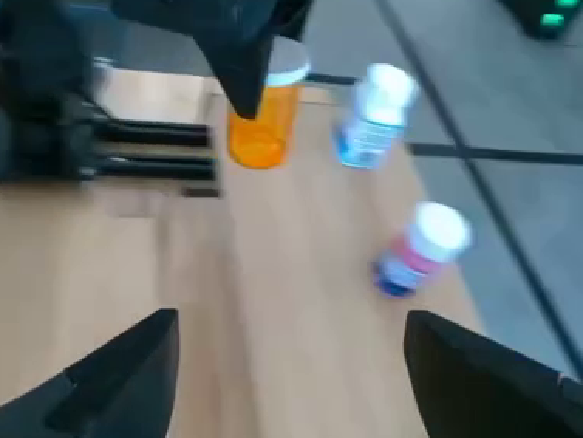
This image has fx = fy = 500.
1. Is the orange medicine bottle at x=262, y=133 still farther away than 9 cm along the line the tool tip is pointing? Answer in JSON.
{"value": true}
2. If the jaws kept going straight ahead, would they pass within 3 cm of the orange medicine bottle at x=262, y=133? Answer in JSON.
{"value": true}
